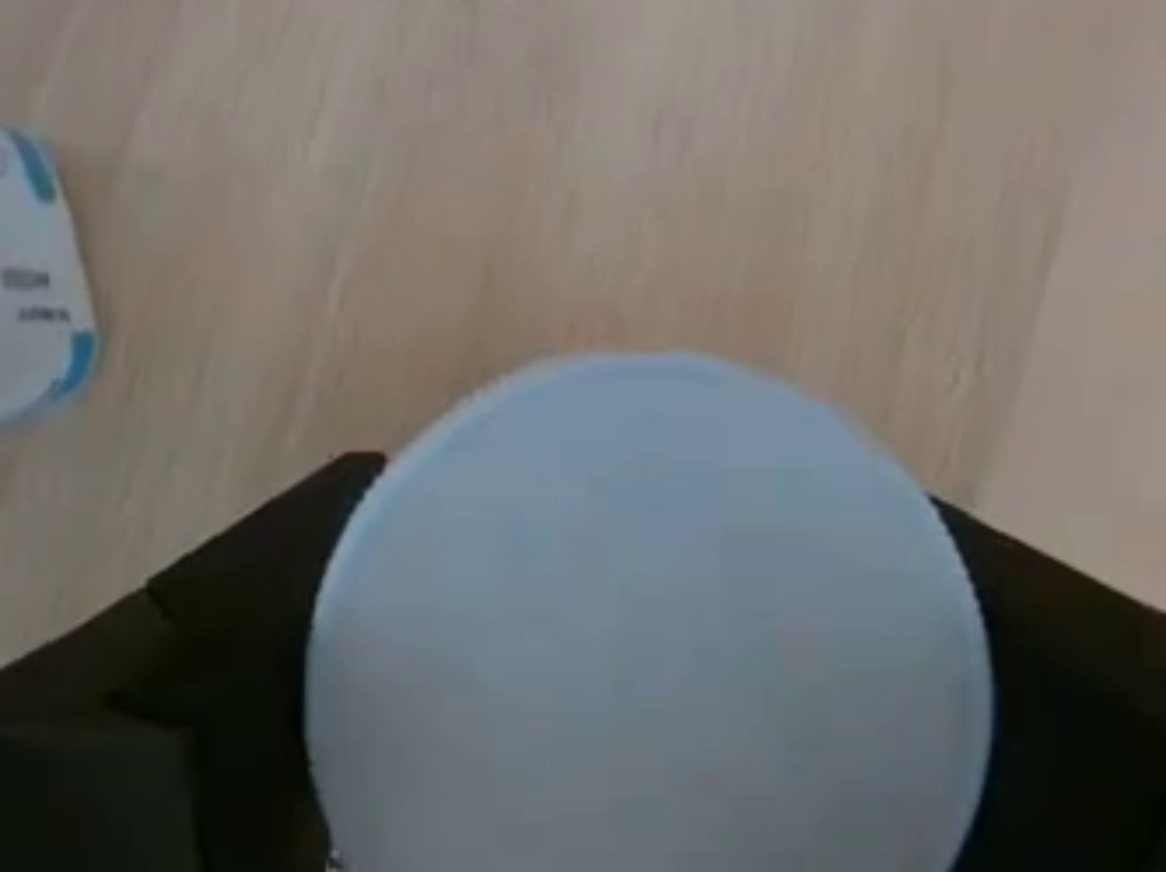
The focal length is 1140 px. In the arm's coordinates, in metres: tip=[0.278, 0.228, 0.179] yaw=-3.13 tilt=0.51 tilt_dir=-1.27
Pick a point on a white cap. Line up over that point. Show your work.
White cap: pixel (646, 639)
Where the gripper would land: (611, 512)
Gap right in the image ≈ 0.005 m
Gap up in the image ≈ -0.007 m
Image right, in the arm's axes = (cos(yaw), sin(yaw)) = (cos(-3.13), sin(-3.13)) = (-1.000, -0.012)
Image up, in the arm's axes = (-sin(yaw), cos(yaw)) = (0.012, -1.000)
Move = gap right · image right + gap up · image up = 0.005 · (-1.000, -0.012) + (-0.007) · (0.012, -1.000) = (-0.005, 0.007) m
New position = tip + move = (0.278, 0.228) + (-0.005, 0.007) = (0.273, 0.235) m
Distance to move = √((-0.005)² + 0.007²) = 0.009 m
Lined up before the move (within 0.02 m)? 0.009 < 0.02, so yes
